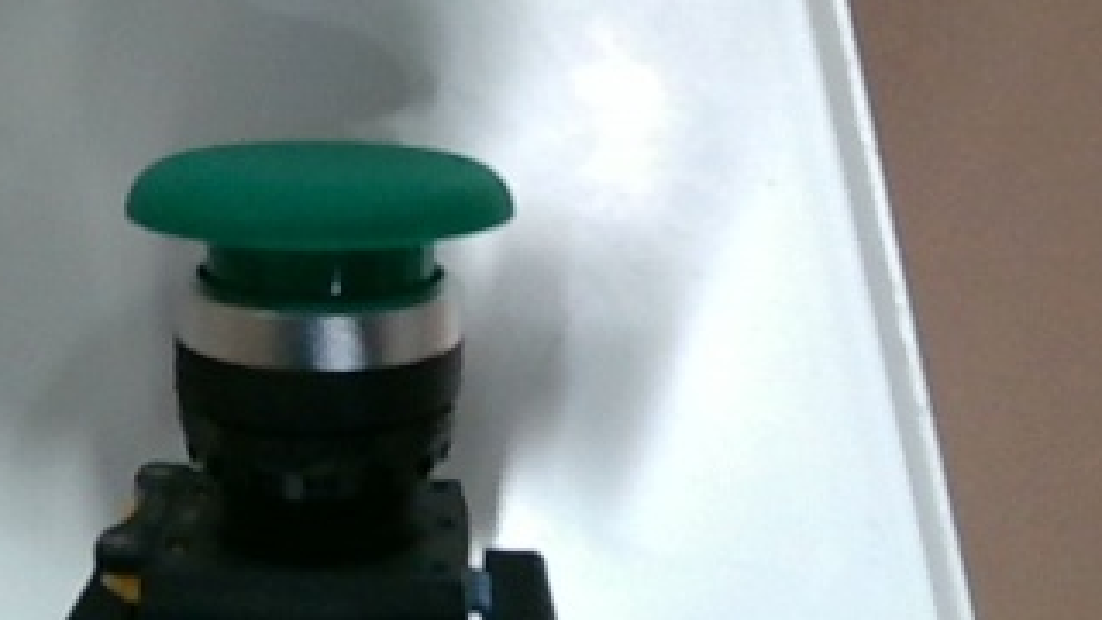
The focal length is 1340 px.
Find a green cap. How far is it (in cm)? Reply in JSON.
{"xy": [315, 225], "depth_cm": 13.2}
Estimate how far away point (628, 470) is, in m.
0.228
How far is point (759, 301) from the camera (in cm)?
22.9
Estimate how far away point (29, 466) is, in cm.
21.7
